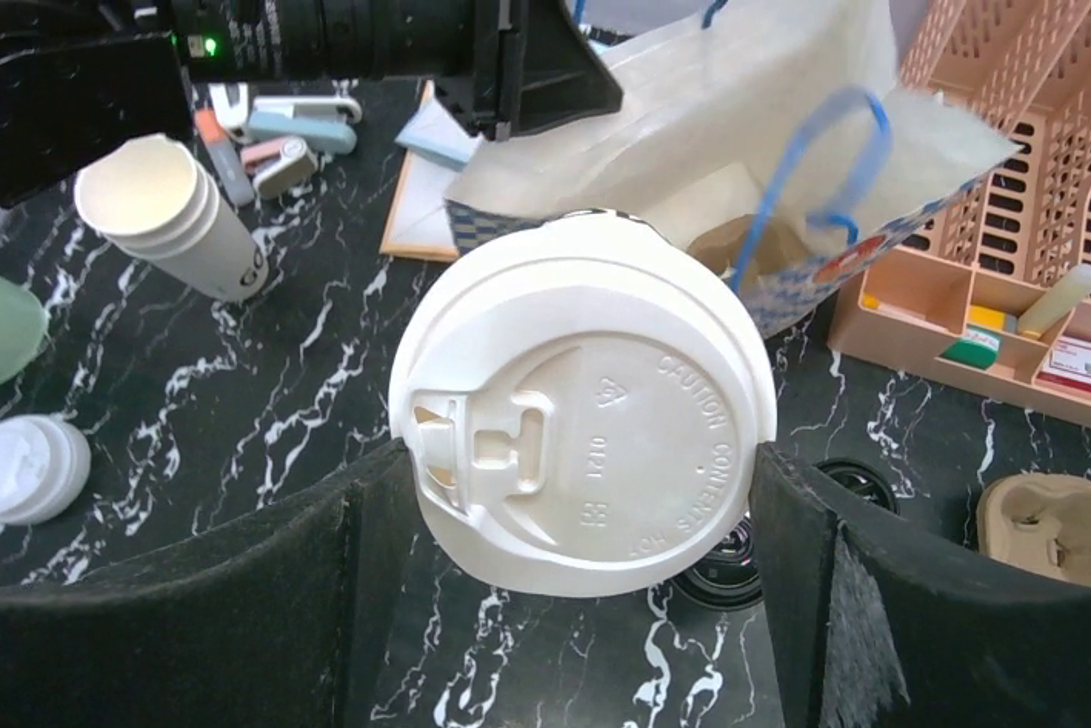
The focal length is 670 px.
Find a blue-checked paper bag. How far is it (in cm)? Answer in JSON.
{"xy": [737, 57], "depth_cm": 35.7}
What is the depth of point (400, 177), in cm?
66.0
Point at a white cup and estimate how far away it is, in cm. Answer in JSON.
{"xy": [148, 200], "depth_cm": 49.1}
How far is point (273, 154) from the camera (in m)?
0.647
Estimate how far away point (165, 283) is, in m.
0.628
